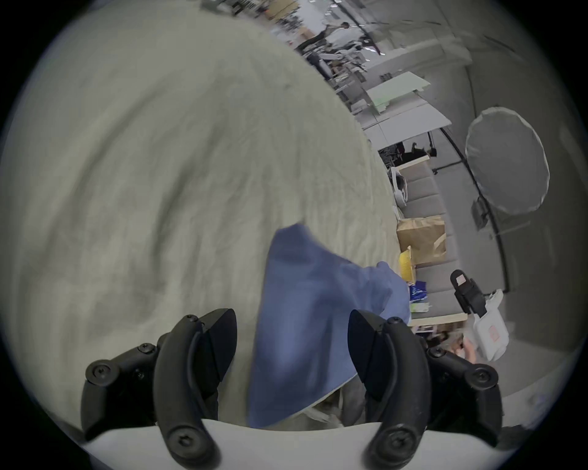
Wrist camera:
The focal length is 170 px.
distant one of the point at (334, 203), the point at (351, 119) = The point at (351, 119)
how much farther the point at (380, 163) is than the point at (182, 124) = 0.829m
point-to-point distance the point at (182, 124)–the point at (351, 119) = 0.818m
